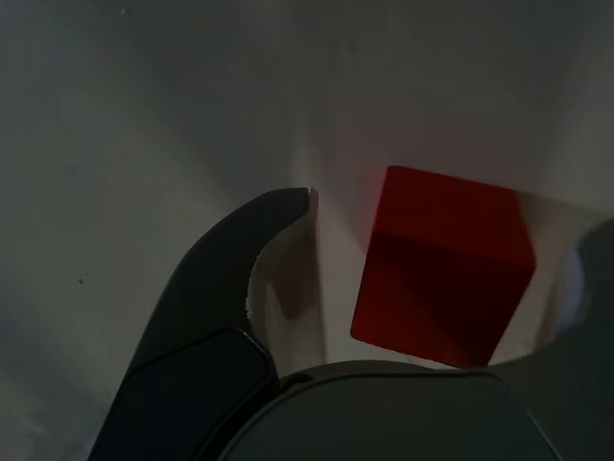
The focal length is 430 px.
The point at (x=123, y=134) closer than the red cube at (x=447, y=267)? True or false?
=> false
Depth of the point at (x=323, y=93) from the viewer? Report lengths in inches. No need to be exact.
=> approximately 5 inches
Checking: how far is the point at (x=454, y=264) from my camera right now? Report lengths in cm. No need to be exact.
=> approximately 10 centimetres
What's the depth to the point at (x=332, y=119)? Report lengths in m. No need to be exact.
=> approximately 0.14 metres
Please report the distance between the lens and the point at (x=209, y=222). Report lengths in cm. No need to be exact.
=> approximately 17 centimetres
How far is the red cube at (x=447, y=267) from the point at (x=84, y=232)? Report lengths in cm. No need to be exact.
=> approximately 16 centimetres
